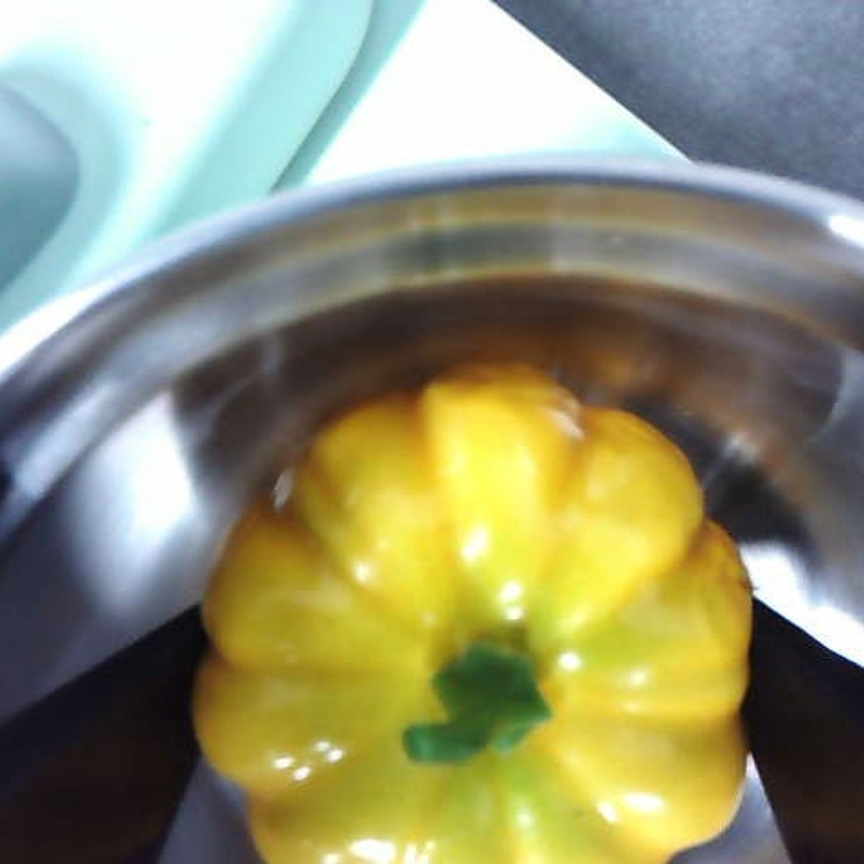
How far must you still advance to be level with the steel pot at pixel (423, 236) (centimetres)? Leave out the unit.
0.9
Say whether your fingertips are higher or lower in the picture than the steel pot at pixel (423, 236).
lower
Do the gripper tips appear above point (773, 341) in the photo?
no
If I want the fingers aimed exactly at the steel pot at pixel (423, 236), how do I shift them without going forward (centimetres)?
left 0.7, up 5.7
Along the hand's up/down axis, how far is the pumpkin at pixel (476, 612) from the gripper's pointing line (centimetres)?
up 1.8
